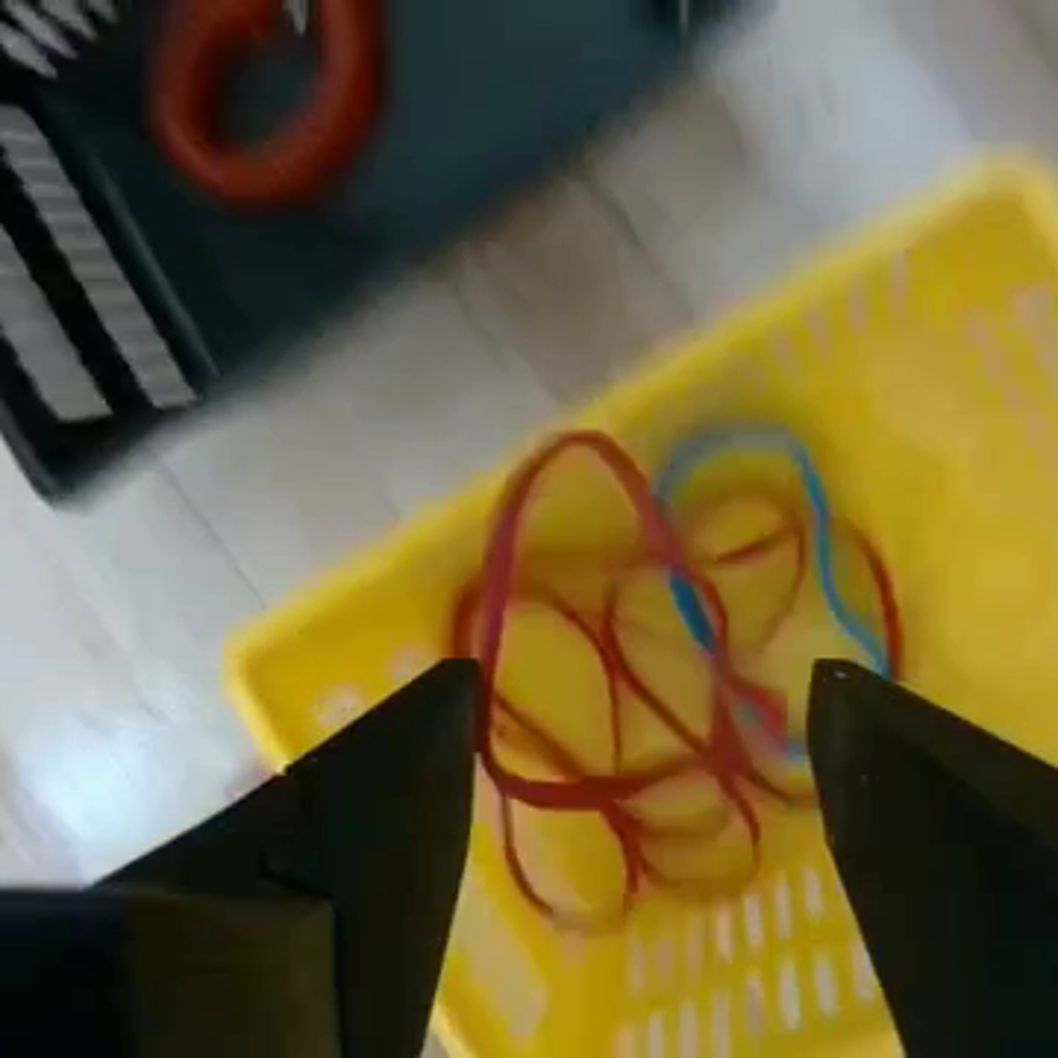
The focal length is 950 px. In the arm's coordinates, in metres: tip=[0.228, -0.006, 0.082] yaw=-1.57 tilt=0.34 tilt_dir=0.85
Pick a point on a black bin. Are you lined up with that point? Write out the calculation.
Black bin: pixel (145, 177)
Going straight down, the gripper lands at: (721, 562)
Gap right in the picture ≈ -0.134 m
Gap up in the picture ≈ 0.085 m
Picture right, in the arm's axes = (cos(yaw), sin(yaw)) = (cos(-1.57), sin(-1.57)) = (0.001, -1.000)
Picture up, in the arm's axes = (-sin(yaw), cos(yaw)) = (1.000, 0.001)
Move = gap right × picture right + gap up × picture up = -0.134 × (0.001, -1.000) + 0.085 × (1.000, 0.001) = (0.085, 0.134) m
New position = tip + move = (0.228, -0.006) + (0.085, 0.134) = (0.313, 0.128) m
Distance to move = √(0.085² + 0.134²) = 0.159 m
Lined up (within 0.02 m)? 0.159 ≥ 0.02, so no
